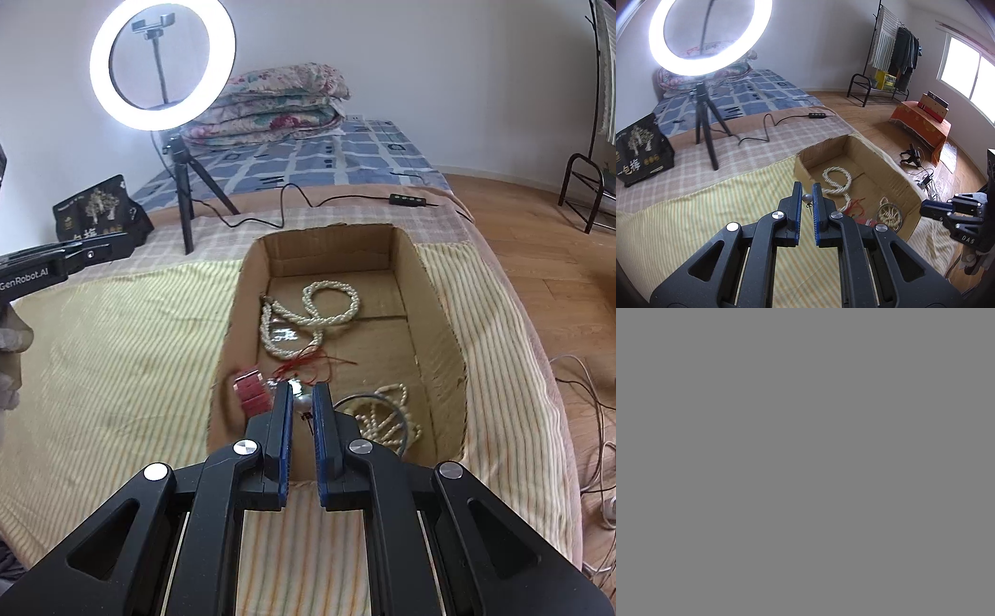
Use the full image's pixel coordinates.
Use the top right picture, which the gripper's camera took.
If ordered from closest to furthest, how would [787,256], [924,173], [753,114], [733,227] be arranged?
[733,227] → [787,256] → [753,114] → [924,173]

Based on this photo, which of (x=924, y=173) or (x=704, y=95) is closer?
(x=704, y=95)

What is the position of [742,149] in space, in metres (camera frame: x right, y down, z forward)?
(-0.167, 0.000, 0.356)

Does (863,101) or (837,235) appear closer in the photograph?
(837,235)

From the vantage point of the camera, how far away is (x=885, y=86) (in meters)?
1.787

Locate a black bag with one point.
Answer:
(639, 152)

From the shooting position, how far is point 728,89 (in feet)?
2.465

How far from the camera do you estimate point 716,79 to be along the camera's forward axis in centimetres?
79.0

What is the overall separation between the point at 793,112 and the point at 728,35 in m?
0.382

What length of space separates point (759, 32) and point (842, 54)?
6.246 ft

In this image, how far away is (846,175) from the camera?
32.4 centimetres

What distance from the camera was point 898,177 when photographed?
27.8 cm

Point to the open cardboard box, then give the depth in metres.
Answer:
(903, 184), 0.268 metres

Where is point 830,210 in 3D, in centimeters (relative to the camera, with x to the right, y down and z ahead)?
(1.5, 3.9, 8.6)

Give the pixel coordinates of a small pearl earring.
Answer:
[807,198]

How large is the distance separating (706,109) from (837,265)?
40.2 cm

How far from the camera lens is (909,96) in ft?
7.569

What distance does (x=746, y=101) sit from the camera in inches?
24.76

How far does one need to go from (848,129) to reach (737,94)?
23.77 inches

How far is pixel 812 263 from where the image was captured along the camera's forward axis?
180 mm
